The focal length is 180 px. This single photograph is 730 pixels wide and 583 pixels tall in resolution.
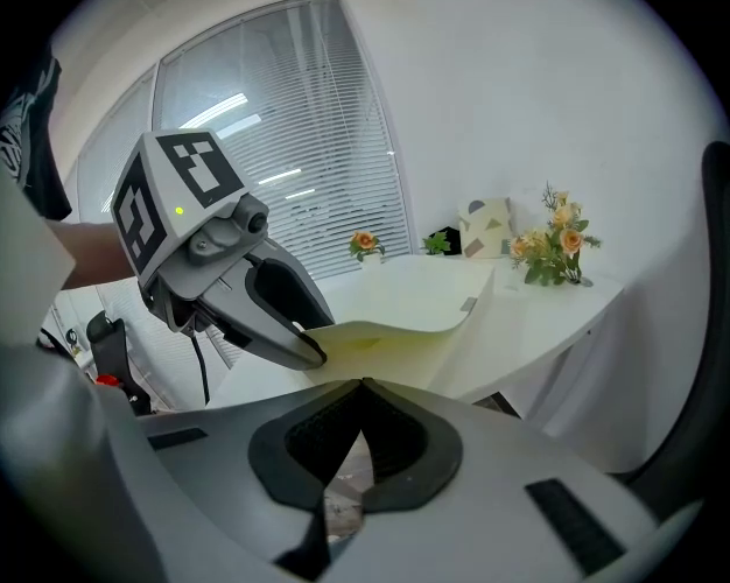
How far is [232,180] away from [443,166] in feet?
2.532

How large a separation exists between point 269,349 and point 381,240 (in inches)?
26.70

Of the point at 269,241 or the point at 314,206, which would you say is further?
the point at 314,206

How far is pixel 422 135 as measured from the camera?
0.545 metres

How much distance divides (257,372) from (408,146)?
0.836 m

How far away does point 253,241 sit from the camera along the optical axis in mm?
131

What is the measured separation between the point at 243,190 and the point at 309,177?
635 millimetres

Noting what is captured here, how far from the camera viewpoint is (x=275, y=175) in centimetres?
57.9

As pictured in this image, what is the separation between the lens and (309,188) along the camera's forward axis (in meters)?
0.620

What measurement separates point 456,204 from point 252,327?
0.812 meters

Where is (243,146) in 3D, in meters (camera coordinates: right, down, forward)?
(-0.496, -0.593, 0.507)

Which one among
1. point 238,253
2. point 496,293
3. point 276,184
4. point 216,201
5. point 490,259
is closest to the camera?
point 216,201

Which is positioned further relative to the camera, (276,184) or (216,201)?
(276,184)

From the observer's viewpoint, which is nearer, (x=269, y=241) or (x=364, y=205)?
(x=269, y=241)

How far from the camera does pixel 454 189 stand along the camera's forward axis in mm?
626

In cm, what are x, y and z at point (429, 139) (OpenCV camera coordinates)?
(25.9, -60.6, 54.9)

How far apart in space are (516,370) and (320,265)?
701mm

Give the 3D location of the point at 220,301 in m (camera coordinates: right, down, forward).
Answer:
(-0.090, 0.006, 0.092)

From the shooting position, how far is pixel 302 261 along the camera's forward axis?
0.706 metres

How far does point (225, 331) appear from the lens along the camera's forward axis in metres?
0.104

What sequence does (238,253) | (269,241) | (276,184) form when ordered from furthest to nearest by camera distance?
(276,184) → (269,241) → (238,253)

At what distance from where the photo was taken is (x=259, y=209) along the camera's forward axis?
11.6cm

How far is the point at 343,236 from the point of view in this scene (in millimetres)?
698
